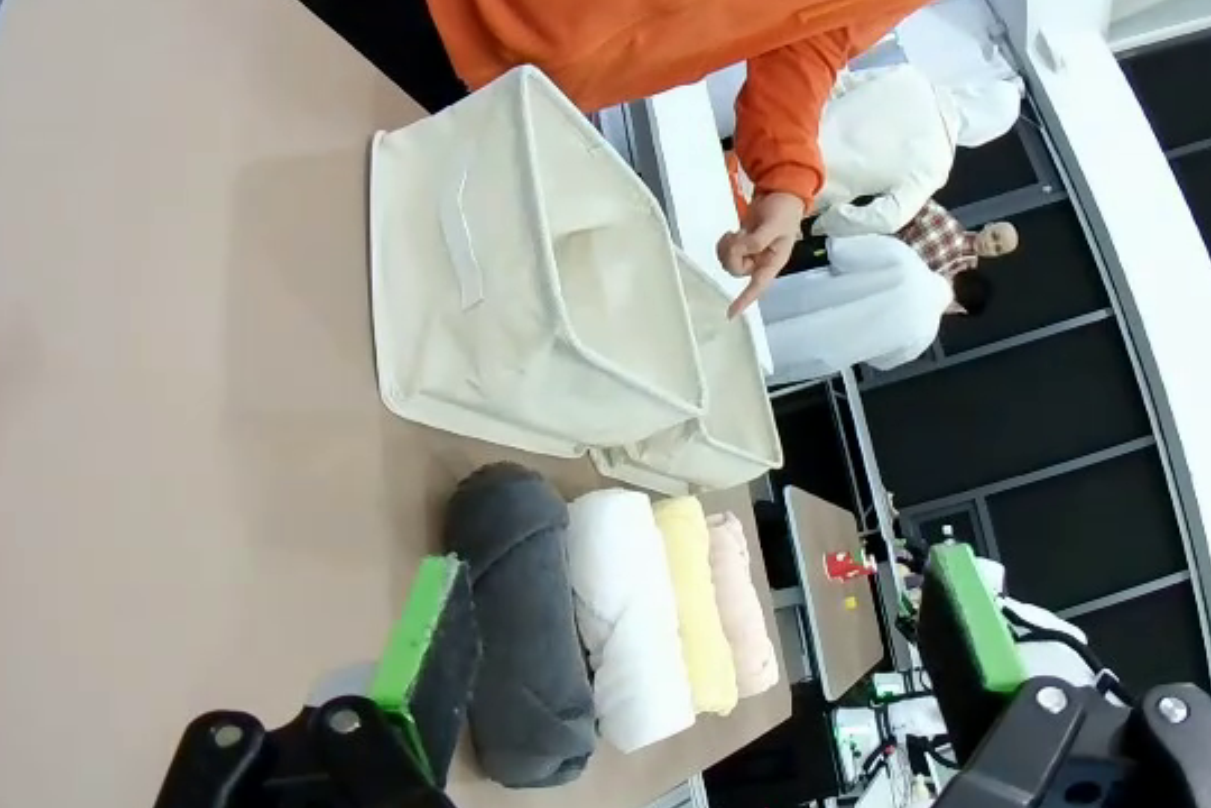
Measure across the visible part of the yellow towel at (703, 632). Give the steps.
Real size ≈ 21.1 cm
Edge pixels: (676, 498), (719, 712)
Apparent size = √((719 − 676)² + (712 − 498)²) = 218 px
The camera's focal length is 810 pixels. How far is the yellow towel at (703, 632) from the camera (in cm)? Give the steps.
Distance = focal length × real size / apparent size = 810 × 21.1 / 218 = 78.4 cm
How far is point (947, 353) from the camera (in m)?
4.441
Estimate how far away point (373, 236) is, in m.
0.524
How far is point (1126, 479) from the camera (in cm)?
384.4
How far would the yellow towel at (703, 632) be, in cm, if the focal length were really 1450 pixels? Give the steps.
Distance = focal length × real size / apparent size = 1450 × 21.1 / 218 = 140.3 cm
